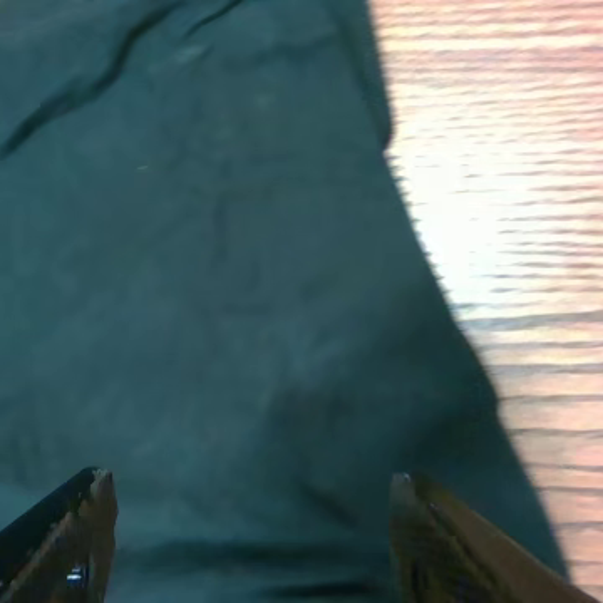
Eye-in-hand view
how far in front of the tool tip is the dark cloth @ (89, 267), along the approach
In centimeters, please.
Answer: Approximately 14.0 centimetres.
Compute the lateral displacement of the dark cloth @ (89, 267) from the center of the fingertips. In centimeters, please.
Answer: Something like 6.8 centimetres to the left.
